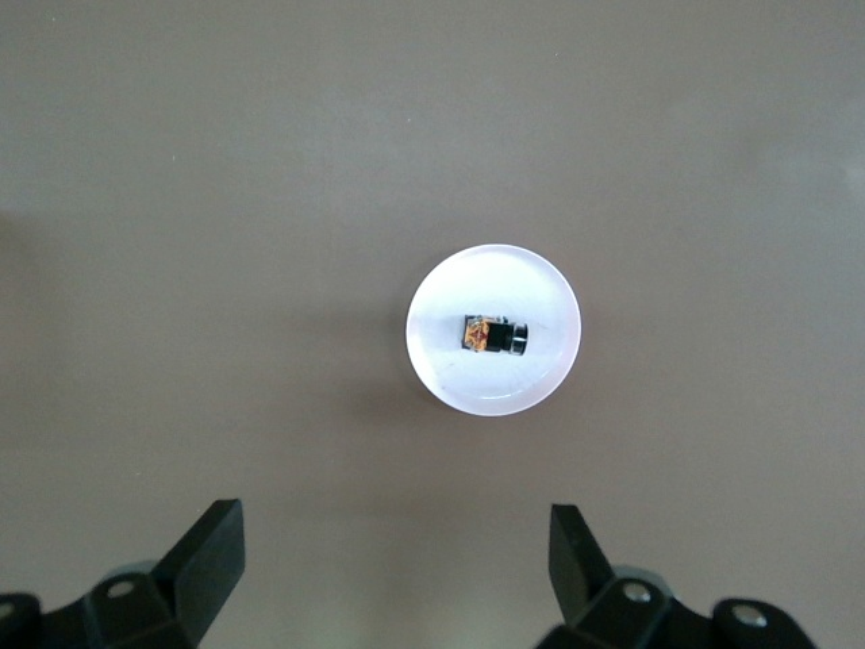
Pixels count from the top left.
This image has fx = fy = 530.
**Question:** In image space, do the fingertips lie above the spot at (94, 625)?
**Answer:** yes

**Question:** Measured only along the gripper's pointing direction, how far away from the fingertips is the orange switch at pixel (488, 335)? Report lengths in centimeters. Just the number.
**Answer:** 38.0

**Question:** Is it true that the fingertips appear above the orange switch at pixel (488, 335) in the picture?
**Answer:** no

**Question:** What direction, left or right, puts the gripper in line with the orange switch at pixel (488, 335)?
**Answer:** right

